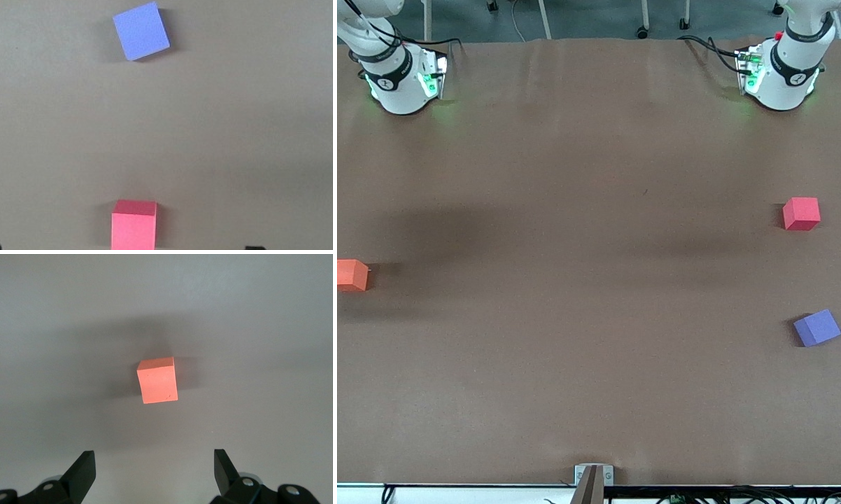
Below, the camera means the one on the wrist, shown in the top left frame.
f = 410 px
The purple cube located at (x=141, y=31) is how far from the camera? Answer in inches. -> Somewhere near 21.3 inches.
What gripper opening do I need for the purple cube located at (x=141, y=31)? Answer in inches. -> I'd say 2.5 inches.
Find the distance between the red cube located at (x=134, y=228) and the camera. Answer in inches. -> About 22.6 inches from the camera.
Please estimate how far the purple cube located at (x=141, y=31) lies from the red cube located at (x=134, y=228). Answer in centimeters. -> Close to 27.3 centimeters.
